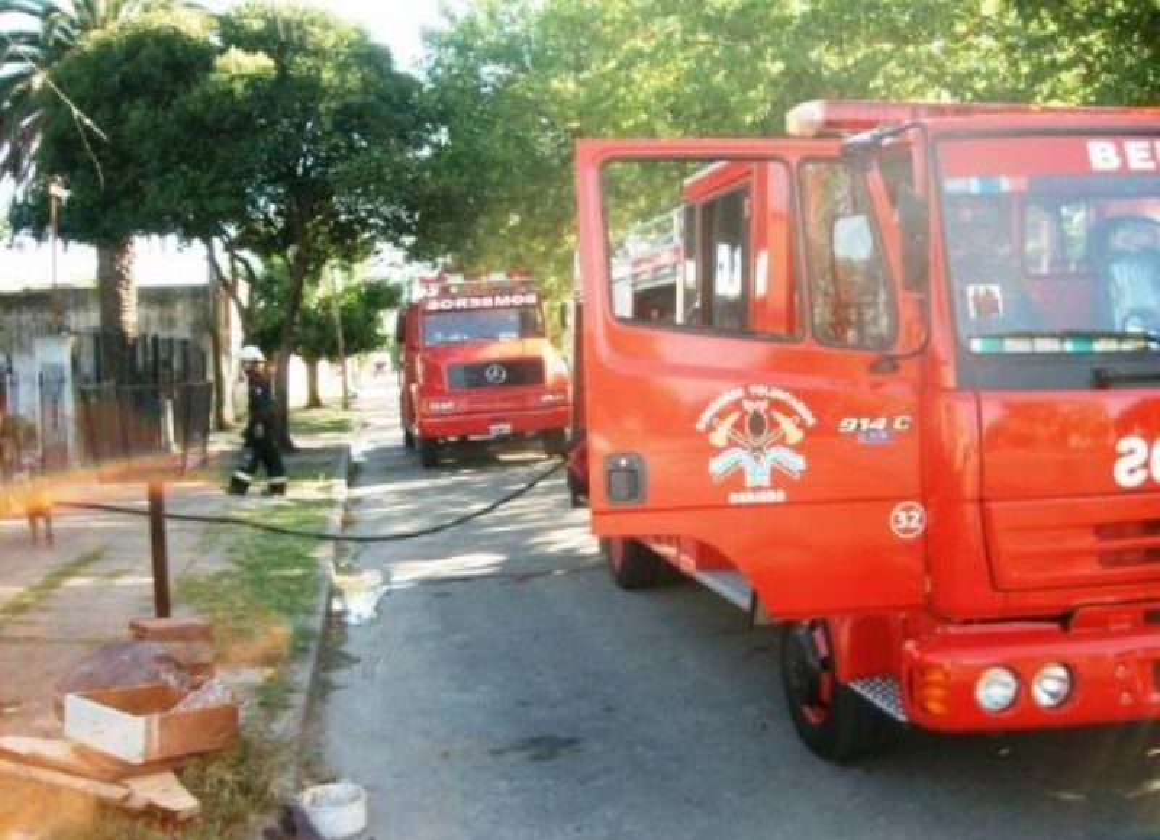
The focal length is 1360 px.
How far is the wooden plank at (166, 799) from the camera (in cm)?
483.2
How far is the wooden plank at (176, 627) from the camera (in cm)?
639.5
